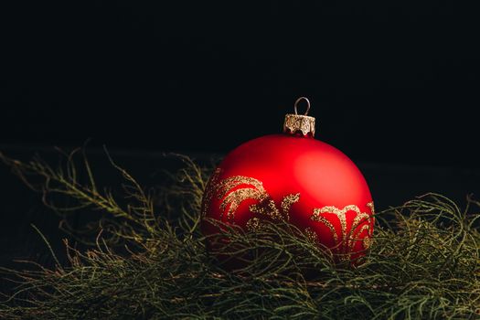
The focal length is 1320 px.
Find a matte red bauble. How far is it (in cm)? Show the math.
Pixel: (293, 189)
Edges: (217, 169), (372, 209)
Apparent size = √((372 - 217)² + (209 - 169)²) = 160 px
Physical size ≈ 6.3 cm
Depth = focal length · physical size / apparent size = 1320 · 6.3 / 160 = 52.0 cm
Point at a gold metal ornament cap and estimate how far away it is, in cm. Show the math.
Pixel: (300, 121)
Edges: (298, 133), (304, 97)
Apparent size = √((304 - 298)² + (133 - 97)²) = 36 px
Physical size ≈ 1.5 cm
Depth = focal length · physical size / apparent size = 1320 · 1.5 / 36 = 55.0 cm
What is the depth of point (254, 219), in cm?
51.6
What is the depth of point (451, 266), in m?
0.52
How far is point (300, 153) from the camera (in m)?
0.53
